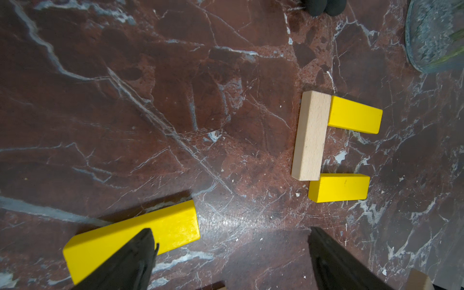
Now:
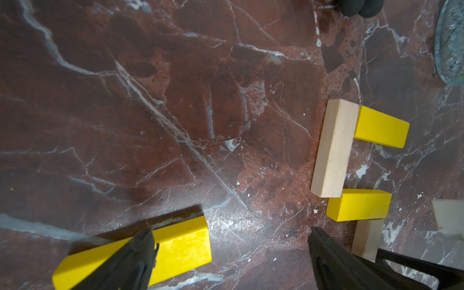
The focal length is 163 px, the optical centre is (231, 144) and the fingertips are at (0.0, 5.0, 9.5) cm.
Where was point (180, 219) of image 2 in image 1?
[171, 203]
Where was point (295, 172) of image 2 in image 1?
[276, 159]
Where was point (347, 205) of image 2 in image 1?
[325, 187]
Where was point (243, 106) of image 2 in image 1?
[223, 101]
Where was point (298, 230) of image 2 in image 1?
[282, 212]
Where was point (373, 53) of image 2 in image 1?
[344, 47]
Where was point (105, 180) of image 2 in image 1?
[103, 170]
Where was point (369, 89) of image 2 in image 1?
[342, 80]
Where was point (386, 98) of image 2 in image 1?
[361, 88]
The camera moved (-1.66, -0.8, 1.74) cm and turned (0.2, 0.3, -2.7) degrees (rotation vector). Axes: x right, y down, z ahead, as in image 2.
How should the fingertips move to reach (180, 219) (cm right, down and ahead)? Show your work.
In image 1: (171, 203)
Lens distortion: small
Corrected for the turn = (171, 203) rotated by (-0.2, -0.3, 2.7) degrees = (167, 201)
Shift in y = 201 - 219 = -18 px
Pixels from centre = 201 - 144 = 57 px
Depth = (focal length · move down - pixels from centre · move ahead) / shift = (163 · (-0.8) - 57 · 1.74) / (-18) = (-130.4 - 99.18) / (-18) = -229.58 / (-18) = 12.8 cm
Right of the camera ≈ -4.0 cm
Down from the camera ≈ 5.5 cm
Offset = (right, down, depth) - fingertips = (-4.0, 5.5, 12.8) - (0.0, 5.0, 9.5) = (-4.0, 0.5, 3.3) cm
Would the fingertips close on that exact spot? no
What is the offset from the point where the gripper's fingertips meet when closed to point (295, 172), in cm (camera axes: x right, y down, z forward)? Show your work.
In image 1: (276, 159)
Lens distortion: small
Corrected for the turn = (276, 159) rotated by (-0.2, -0.3, 2.7) degrees = (274, 162)
Shift in x = 274 - 295 = -21 px
Pixels from centre = 274 - 231 = 43 px
Depth = (focal length · move right - pixels from centre · move ahead) / shift = (163 · (-1.66) - 43 · 1.74) / (-21) = (-270.58 - 74.82) / (-21) = -345.4 / (-21) = 16.4 cm
Right of the camera ≈ 6.6 cm
Down from the camera ≈ 2.7 cm
Offset = (right, down, depth) - fingertips = (6.6, 2.7, 16.4) - (0.0, 5.0, 9.5) = (6.6, -2.3, 6.9) cm
Would the fingertips close on that exact spot? no
